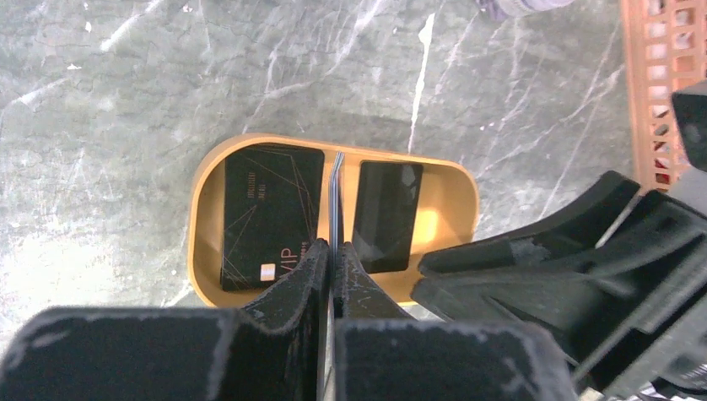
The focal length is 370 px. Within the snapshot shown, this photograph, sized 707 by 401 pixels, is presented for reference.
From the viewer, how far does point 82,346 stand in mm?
32

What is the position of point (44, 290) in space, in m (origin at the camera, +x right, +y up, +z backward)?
(-0.166, -0.048, -0.192)

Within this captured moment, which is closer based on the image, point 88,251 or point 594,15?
point 88,251

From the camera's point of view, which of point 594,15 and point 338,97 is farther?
point 594,15

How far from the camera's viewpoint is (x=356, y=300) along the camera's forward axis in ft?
0.277

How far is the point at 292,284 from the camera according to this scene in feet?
0.310

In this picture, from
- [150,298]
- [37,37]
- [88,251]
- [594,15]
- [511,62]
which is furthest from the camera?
[594,15]

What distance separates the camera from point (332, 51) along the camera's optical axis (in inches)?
9.05

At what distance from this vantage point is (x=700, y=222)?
0.441 feet

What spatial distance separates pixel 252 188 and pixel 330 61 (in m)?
0.095

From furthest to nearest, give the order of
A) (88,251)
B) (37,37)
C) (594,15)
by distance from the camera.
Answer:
(594,15) > (88,251) > (37,37)

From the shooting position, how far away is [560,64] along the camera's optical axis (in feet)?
1.066

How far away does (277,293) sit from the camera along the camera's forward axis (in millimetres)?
88

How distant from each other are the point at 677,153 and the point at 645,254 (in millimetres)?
330

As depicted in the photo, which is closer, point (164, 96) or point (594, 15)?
point (164, 96)

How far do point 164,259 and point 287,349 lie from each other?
200 mm

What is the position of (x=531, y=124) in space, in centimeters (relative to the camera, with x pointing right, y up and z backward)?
(16.0, 6.8, -32.7)

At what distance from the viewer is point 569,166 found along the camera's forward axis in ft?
1.203

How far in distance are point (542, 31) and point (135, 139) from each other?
0.317 m

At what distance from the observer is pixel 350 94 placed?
0.795 ft

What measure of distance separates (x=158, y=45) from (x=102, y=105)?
0.042 metres

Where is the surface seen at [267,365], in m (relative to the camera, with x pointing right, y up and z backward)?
(-0.011, -0.021, -0.047)

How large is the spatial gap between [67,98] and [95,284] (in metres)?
0.101
